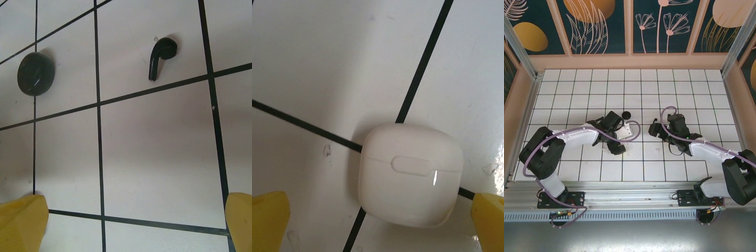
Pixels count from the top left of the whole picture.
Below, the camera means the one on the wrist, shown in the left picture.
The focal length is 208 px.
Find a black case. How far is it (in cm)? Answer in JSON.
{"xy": [35, 73], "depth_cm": 21.9}
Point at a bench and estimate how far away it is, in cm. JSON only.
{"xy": [158, 147], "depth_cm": 15.5}
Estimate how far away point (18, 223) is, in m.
0.072
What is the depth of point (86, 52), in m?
0.207
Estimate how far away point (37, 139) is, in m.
0.237
